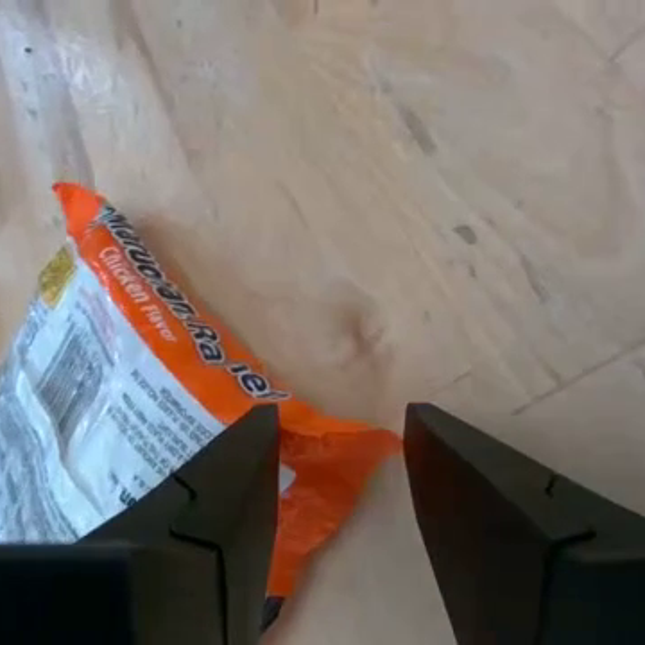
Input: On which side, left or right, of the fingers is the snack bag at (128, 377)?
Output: Left, judging by the image.
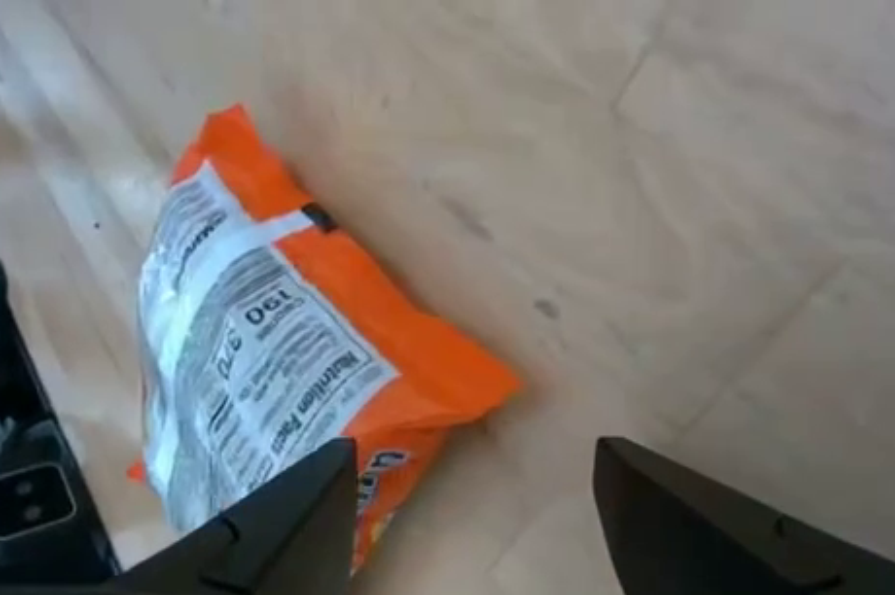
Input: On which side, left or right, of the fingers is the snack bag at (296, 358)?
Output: Left, judging by the image.
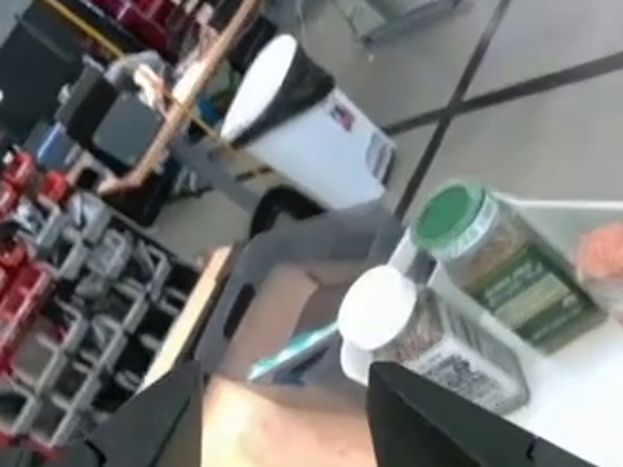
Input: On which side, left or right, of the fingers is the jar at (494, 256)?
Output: Right, judging by the image.
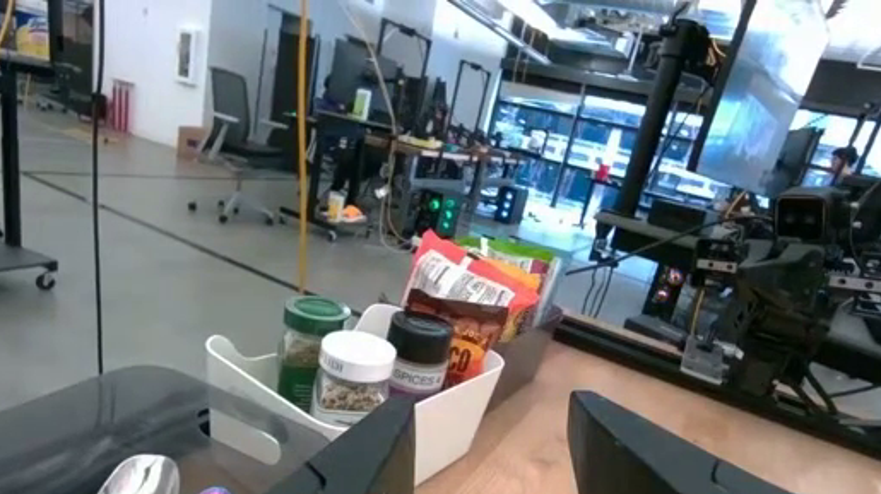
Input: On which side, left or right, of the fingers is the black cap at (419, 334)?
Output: Left, judging by the image.
